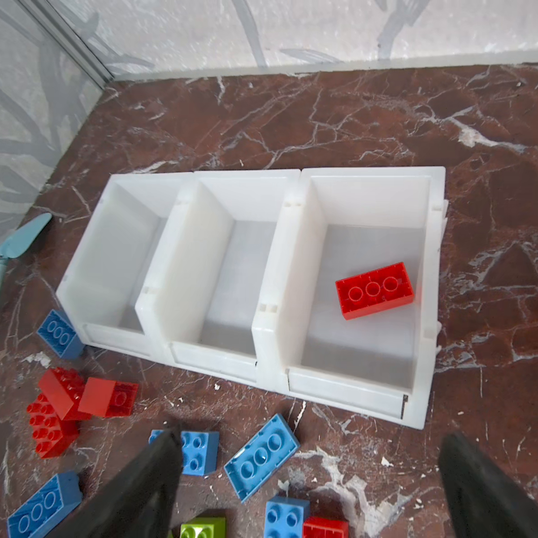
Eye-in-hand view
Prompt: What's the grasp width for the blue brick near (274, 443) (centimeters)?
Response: about 3.3 cm

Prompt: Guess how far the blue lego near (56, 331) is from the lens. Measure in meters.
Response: about 0.377 m

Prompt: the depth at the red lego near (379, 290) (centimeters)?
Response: about 27.6 cm

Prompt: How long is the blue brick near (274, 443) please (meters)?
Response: about 0.068 m

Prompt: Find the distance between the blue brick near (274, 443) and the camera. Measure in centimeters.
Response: about 26.9 cm

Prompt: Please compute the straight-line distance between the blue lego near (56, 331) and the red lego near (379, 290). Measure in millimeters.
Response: about 393 mm

